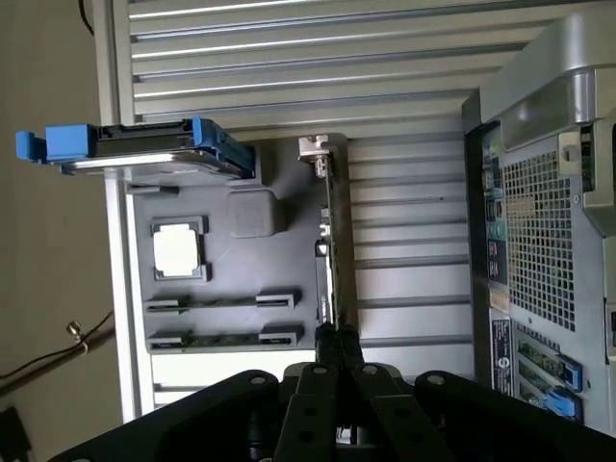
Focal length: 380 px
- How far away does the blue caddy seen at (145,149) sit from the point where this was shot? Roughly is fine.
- Looks like 223 millimeters.
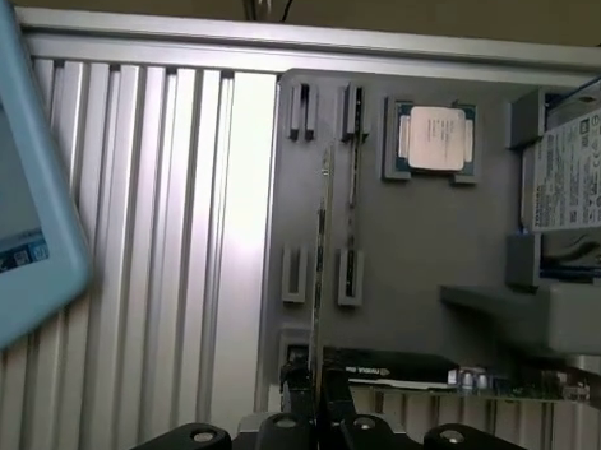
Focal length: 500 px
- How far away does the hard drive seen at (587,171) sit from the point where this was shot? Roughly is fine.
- Looks like 273 millimeters.
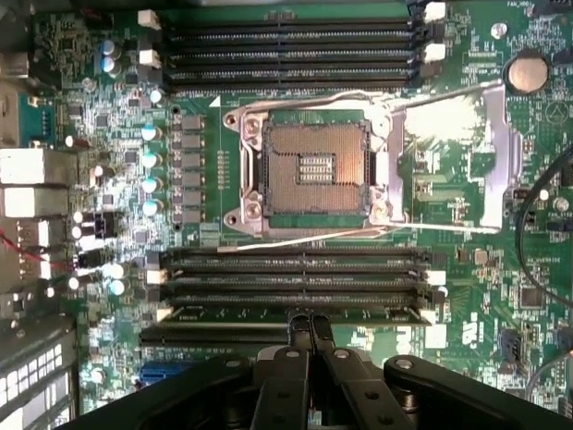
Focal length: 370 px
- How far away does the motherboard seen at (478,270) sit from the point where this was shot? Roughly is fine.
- Looks like 203 millimeters.
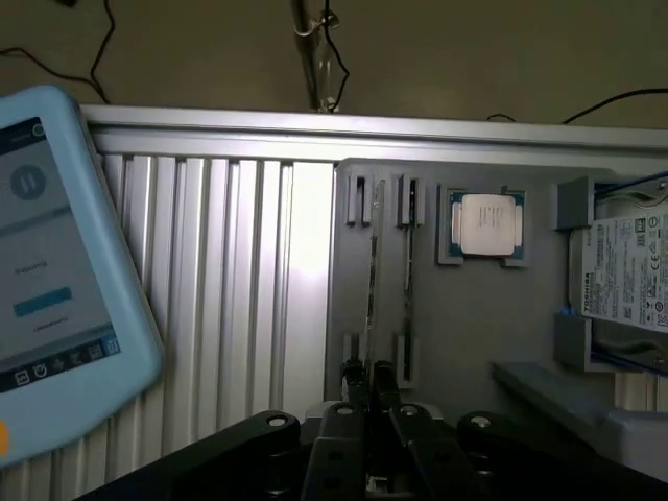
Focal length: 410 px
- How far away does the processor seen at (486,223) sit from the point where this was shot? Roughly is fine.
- Looks like 281 millimeters.
